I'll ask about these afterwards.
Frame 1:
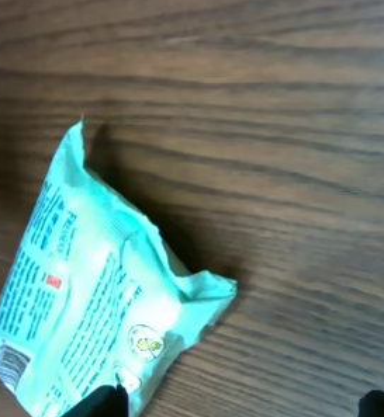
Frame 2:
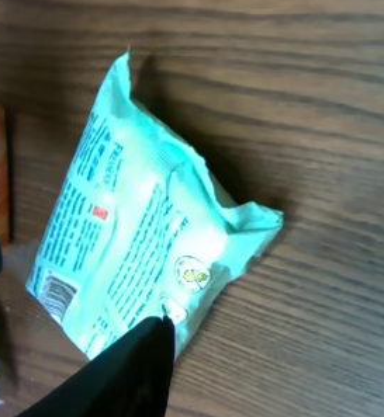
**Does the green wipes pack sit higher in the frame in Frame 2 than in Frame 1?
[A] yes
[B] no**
[A]

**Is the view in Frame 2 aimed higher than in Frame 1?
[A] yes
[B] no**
[B]

